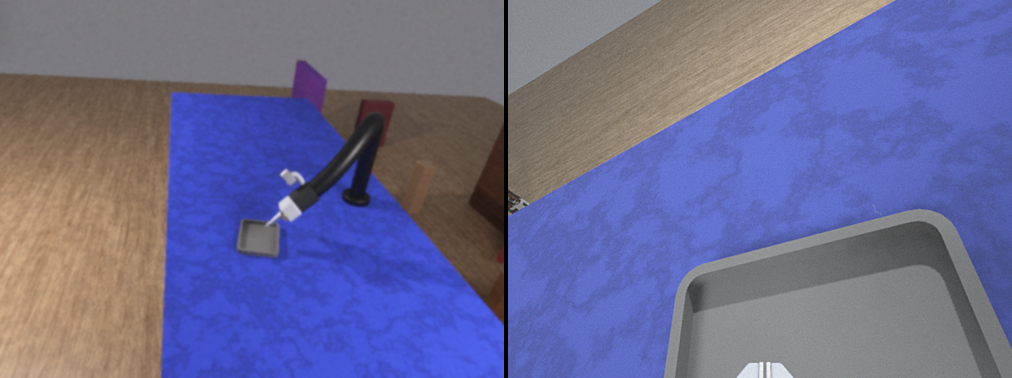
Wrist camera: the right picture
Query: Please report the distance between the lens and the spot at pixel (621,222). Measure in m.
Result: 0.276 metres
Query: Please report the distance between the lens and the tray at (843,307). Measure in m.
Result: 0.161 metres
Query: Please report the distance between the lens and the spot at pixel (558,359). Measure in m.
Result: 0.217 metres
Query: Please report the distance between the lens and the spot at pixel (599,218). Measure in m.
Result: 0.291 metres
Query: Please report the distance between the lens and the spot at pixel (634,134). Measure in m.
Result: 2.321 metres
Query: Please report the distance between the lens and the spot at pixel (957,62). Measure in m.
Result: 0.228 metres
